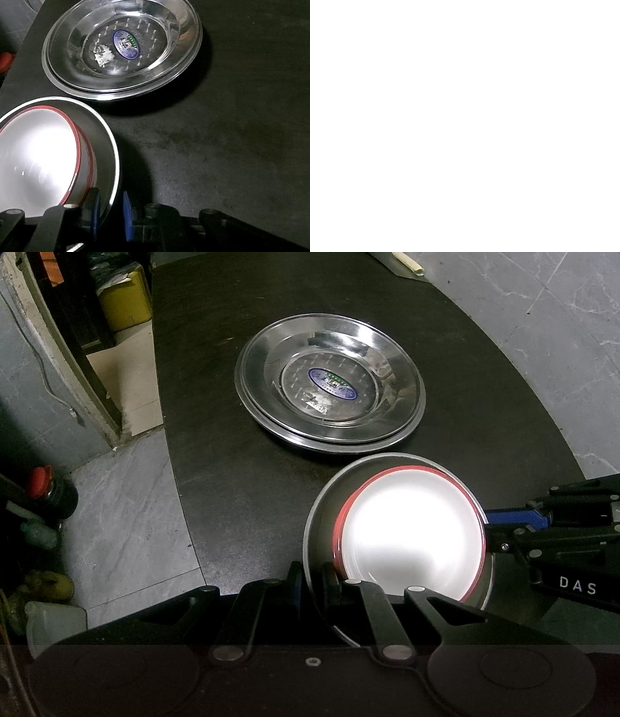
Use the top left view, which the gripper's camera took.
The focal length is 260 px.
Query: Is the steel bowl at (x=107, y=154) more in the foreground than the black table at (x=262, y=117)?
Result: Yes.
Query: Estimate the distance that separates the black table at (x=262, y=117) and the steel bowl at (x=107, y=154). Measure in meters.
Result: 0.147 m.
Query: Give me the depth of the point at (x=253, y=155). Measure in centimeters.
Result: 20.8 cm.
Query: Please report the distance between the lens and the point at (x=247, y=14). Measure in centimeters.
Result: 28.4 cm.
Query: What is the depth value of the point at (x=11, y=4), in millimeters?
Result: 924 mm.
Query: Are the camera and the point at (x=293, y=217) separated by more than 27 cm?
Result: No.
